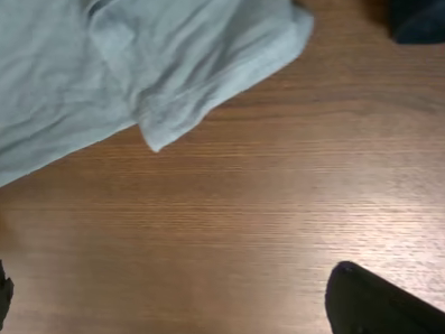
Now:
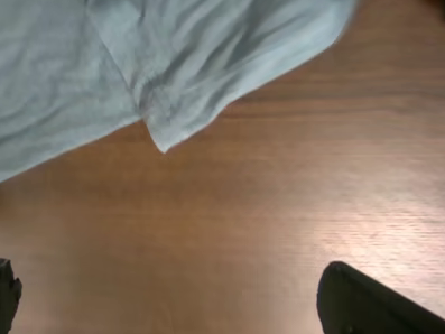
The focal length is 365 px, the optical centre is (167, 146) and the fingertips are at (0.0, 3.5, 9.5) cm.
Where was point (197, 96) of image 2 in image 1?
[184, 102]
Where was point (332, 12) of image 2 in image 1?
[292, 32]
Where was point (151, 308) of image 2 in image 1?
[150, 296]
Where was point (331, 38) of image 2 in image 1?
[293, 53]
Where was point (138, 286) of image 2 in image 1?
[138, 275]
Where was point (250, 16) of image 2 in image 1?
[226, 36]
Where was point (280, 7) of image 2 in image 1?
[250, 28]
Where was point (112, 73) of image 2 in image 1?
[111, 84]
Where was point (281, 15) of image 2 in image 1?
[250, 34]
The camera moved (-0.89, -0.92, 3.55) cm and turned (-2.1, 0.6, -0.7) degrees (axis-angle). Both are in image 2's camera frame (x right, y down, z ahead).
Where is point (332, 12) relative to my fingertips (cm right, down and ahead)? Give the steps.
Match in image 1: (292, 32)
Lens distortion: small
With the camera's turn undone = (292, 32) rotated by (2.1, -0.6, 0.7) degrees = (291, 19)
Parallax in x = 291 − 332 = -41 px
Pixels from centre = 291 − 167 = 124 px
Depth = (focal length × move right − pixels from centre × move ahead) / parallax = (365 × (-0.89) − 124 × 3.55) / (-41) = (-324.85 − 440.2) / (-41) = -765.05 / (-41) = 18.7 cm
Right of the camera = (x − centre x) × depth / focal length = (332 − 167) × 18.7 / 365 = 8.5 cm
Down from the camera = (y − centre y) × depth / focal length = (12 − 146) × 18.7 / 365 = -6.9 cm
From the fingertips = (right, down, depth) − fingertips = (8.5, -6.9, 18.7) − (0.0, 3.5, 9.5) = (8.5, -10.4, 9.2) cm
Between the fingers? no
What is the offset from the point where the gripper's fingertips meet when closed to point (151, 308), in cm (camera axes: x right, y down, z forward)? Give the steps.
Match in image 1: (150, 296)
Lens distortion: small
With the camera's turn undone = (150, 296) rotated by (2.1, -0.6, 0.7) degrees = (145, 280)
Parallax in y = 280 − 308 = -28 px
Pixels from centre = 280 − 146 = 134 px
Depth = (focal length × move down − pixels from centre × move ahead) / parallax = (365 × (-0.92) − 134 × 3.55) / (-28) = (-335.8 − 475.7) / (-28) = -811.5 / (-28) = 29.0 cm
Right of the camera = (x − centre x) × depth / focal length = (151 − 167) × 29.0 / 365 = -1.3 cm
Down from the camera = (y − centre y) × depth / focal length = (308 − 146) × 29.0 / 365 = 12.9 cm
From the fingertips = (right, down, depth) − fingertips = (-1.3, 12.9, 29.0) − (0.0, 3.5, 9.5) = (-1.3, 9.4, 19.5) cm
Between the fingers? no
